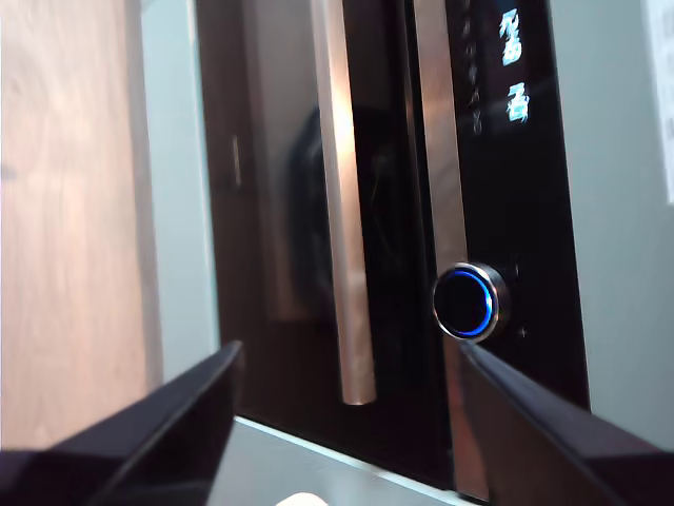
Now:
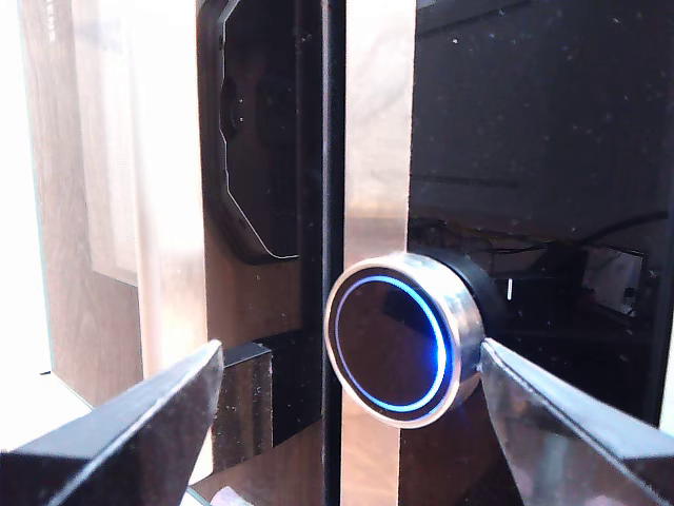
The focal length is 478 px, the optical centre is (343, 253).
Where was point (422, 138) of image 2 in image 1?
[469, 211]
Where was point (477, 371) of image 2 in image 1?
[507, 310]
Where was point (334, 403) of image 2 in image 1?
[438, 354]
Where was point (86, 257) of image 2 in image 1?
[259, 313]
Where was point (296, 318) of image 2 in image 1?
[412, 312]
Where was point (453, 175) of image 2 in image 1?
[485, 225]
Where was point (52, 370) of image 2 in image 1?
hidden
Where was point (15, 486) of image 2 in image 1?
on the gripper
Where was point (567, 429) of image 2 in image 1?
on the gripper
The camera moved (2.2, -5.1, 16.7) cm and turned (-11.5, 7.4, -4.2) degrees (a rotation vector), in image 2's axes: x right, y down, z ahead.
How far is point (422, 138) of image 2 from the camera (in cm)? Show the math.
Same point in image 1: (469, 211)
Lens distortion: small
Without the rotation = (469, 211) rotated by (11.5, -7.4, 4.2) degrees = (414, 121)
Disparity in y = 121 - 138 = -17 px
Pixels from centre = 121 - 253 = -132 px
Depth = (focal length × move down - pixels from centre × move ahead) / disparity = (478 × (-5.1) - (-132) × 16.7) / (-17) = (-2437.8 - (-2204.4)) / (-17) = -233.4 / (-17) = 13.7 cm
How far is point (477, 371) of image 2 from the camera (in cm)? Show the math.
Same point in image 1: (507, 310)
Lens distortion: small
Without the rotation = (507, 310) rotated by (11.5, -7.4, 4.2) degrees = (439, 223)
Disparity in y = 223 - 371 = -148 px
Pixels from centre = 223 - 253 = -30 px
Depth = (focal length × move down - pixels from centre × move ahead) / disparity = (478 × (-5.1) - (-30) × 16.7) / (-148) = (-2437.8 - (-501)) / (-148) = -1936.8 / (-148) = 13.1 cm
